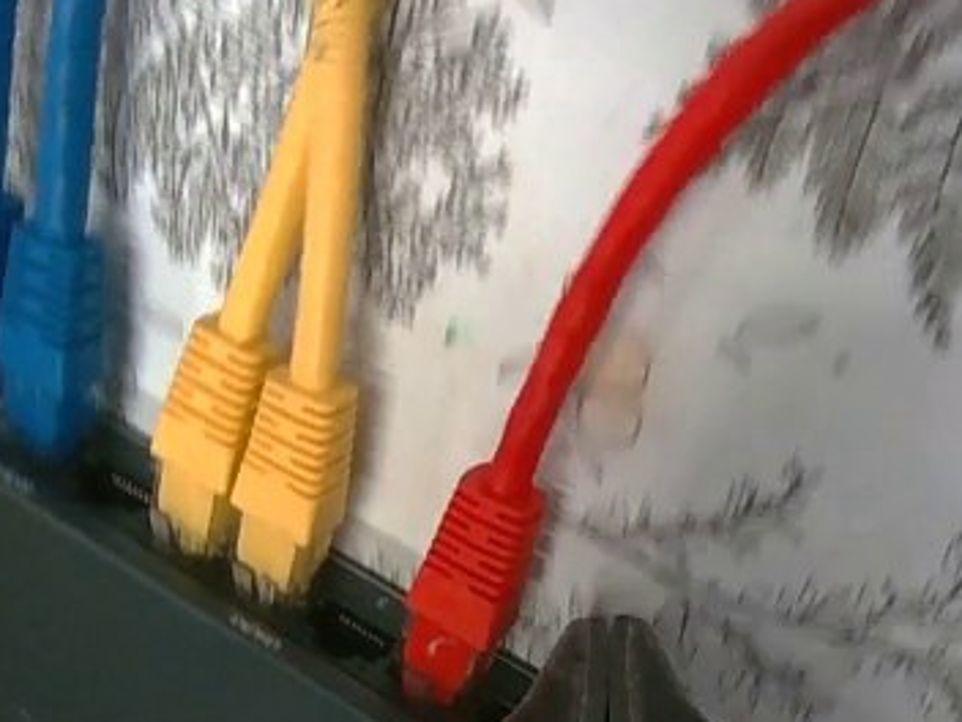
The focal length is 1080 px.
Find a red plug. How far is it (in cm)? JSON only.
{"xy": [465, 597], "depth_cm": 14.3}
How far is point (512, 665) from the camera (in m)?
0.158
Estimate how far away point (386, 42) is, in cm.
12.8
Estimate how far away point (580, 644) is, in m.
0.131
